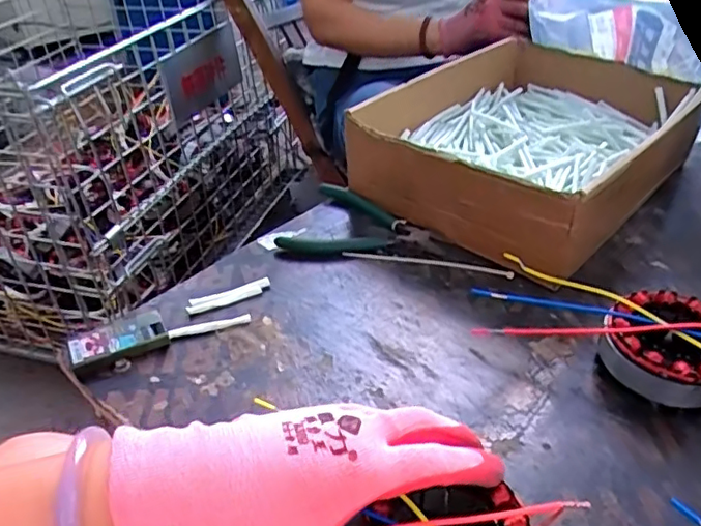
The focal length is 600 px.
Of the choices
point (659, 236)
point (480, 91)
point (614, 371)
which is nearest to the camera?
point (614, 371)

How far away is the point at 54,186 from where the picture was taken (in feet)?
4.087

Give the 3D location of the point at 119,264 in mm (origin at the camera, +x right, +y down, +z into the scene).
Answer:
(-387, 3, 1012)

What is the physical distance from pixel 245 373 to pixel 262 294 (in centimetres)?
8.2

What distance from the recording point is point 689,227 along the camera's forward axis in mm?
566

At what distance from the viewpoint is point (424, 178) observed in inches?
20.79

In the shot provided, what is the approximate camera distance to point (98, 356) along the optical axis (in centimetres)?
43.1

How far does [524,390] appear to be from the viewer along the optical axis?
0.410 metres

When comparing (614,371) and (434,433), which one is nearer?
(434,433)

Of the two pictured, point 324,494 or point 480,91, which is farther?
point 480,91

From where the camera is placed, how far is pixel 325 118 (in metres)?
1.083

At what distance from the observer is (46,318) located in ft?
3.502

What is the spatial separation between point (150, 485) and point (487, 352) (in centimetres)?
26.3

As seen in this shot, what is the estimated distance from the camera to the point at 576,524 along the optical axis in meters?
0.331

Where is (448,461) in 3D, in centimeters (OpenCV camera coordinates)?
(4.8, 9.6, 29.0)

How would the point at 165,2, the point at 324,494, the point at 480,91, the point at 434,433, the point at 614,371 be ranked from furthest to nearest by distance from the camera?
the point at 165,2, the point at 480,91, the point at 614,371, the point at 434,433, the point at 324,494

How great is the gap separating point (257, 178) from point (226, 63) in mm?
311

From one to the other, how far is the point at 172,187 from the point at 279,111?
0.421m

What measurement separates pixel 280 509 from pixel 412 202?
1.136ft

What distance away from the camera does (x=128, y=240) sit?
3.262 feet

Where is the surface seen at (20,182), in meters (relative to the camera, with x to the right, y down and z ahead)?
(-0.654, -0.159, 1.199)

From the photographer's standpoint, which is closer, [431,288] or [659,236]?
[431,288]

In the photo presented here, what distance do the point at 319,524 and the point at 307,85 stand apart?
97.5 centimetres
